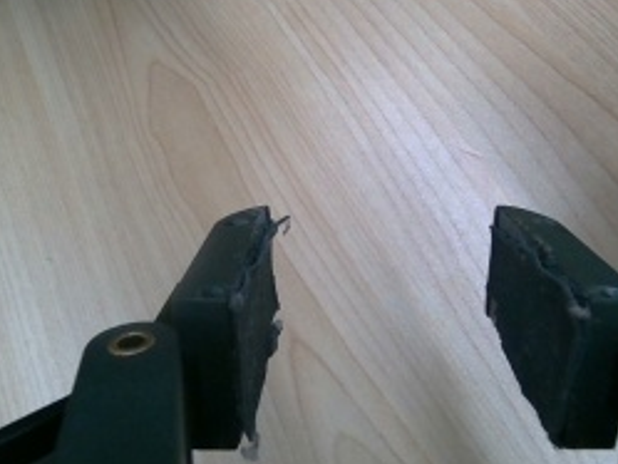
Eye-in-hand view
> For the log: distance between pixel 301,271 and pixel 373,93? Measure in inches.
roughly 2.8 inches
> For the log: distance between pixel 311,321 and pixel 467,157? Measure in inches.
roughly 2.9 inches
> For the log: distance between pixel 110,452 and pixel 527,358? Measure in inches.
roughly 2.4 inches
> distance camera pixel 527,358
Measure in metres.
0.084 metres, roughly.
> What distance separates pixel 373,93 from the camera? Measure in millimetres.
Close to 193 millimetres.
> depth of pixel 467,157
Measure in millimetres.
Looks like 177 millimetres.
